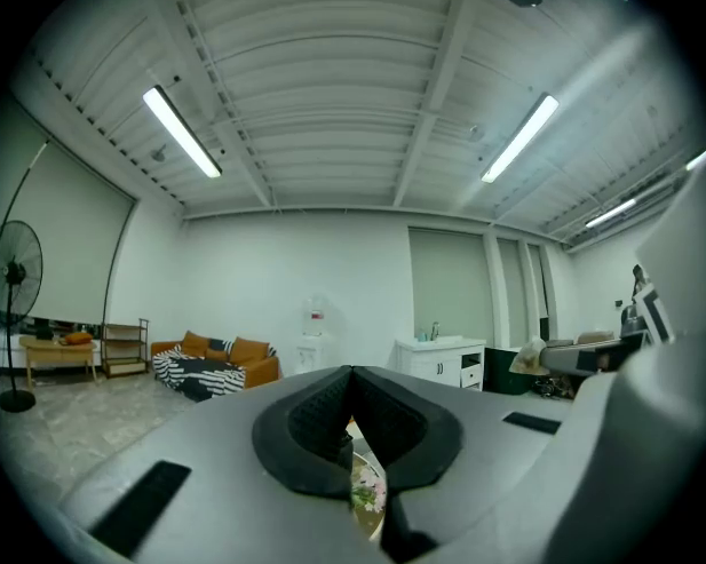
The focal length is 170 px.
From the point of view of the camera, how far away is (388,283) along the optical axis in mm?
2284

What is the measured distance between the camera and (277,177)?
1.992 meters

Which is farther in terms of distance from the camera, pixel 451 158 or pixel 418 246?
pixel 418 246

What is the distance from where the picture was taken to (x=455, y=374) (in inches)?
63.36

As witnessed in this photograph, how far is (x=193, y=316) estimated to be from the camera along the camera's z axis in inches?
79.34

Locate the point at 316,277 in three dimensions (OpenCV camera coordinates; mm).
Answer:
(-483, -60, 2245)

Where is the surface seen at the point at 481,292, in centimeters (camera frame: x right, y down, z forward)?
(207.8, 16.8, 243.9)

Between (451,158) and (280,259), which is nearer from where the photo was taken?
(451,158)

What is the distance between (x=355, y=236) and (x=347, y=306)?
990 millimetres

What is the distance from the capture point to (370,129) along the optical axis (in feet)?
4.543

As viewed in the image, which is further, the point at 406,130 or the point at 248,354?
the point at 248,354

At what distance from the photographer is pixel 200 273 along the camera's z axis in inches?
84.69

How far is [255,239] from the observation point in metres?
2.320

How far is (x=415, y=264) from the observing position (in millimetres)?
2435

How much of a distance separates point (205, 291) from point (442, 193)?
3816mm

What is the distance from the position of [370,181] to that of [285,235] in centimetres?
140.4

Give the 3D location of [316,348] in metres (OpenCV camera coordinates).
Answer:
(-0.386, 0.705, 1.738)

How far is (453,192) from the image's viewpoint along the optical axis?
218.2cm

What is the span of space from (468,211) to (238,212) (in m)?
3.697

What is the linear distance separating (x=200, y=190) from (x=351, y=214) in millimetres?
2423

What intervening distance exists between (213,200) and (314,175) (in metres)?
1.826
